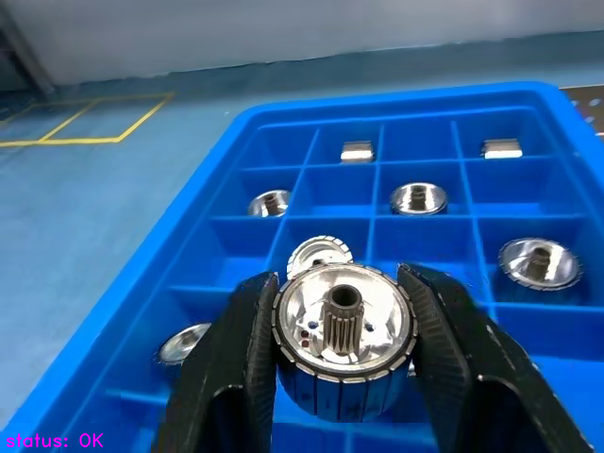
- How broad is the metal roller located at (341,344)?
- Approx. 3.1 cm
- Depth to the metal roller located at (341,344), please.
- Approx. 8.1 cm
